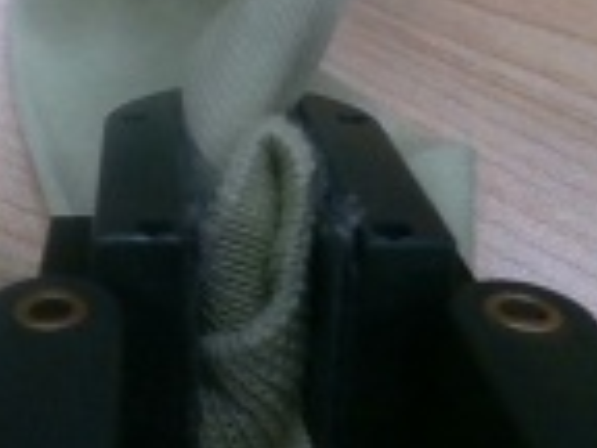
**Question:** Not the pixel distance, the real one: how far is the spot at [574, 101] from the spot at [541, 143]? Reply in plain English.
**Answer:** About 0.8 cm, straight-line.

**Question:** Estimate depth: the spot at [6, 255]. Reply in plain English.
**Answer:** 10.7 cm from the camera.

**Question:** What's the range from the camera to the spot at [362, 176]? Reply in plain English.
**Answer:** About 8.4 cm.

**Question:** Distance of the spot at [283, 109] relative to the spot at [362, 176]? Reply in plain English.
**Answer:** Roughly 1.5 cm.

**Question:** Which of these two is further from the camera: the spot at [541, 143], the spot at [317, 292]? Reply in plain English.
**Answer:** The spot at [541, 143] is more distant.

